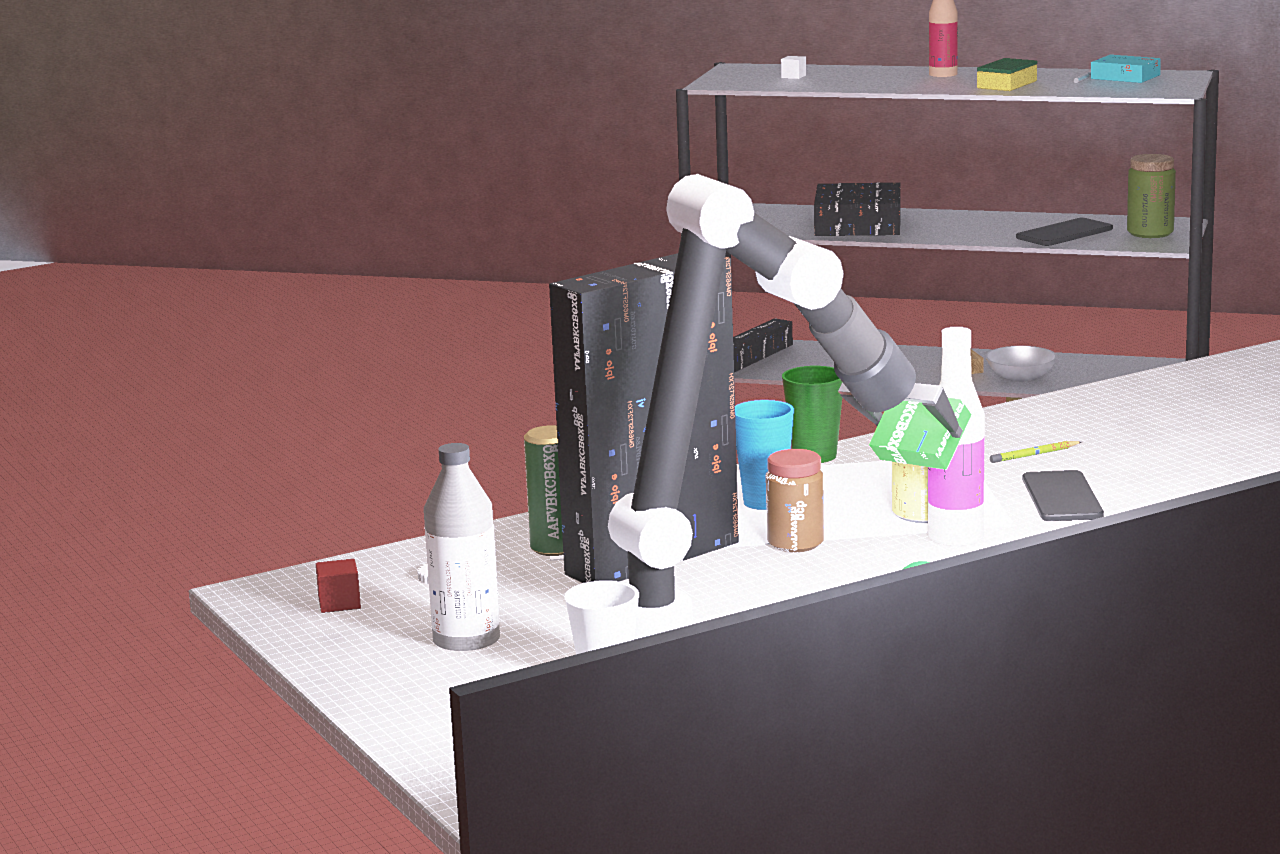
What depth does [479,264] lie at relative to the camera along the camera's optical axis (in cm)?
658.0

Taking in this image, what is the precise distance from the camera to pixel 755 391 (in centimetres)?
559.1

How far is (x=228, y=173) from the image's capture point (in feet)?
22.023

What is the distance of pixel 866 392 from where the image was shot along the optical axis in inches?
97.66

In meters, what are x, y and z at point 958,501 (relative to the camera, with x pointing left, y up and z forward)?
(-0.340, -0.080, 2.645)

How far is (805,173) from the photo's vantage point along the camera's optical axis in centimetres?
623.6

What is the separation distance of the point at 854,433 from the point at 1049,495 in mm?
2513

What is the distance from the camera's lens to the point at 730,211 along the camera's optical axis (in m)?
2.351

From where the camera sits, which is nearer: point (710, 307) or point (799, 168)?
point (710, 307)

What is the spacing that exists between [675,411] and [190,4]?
4507mm

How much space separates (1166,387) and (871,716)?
1102 millimetres

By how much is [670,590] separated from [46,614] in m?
2.346

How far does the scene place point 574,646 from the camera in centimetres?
237.3

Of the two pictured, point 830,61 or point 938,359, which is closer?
point 938,359

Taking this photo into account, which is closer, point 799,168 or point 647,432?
point 647,432

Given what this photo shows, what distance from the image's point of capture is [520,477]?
5107 millimetres

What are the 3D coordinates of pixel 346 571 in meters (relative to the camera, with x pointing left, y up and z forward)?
(0.303, -0.149, 2.552)
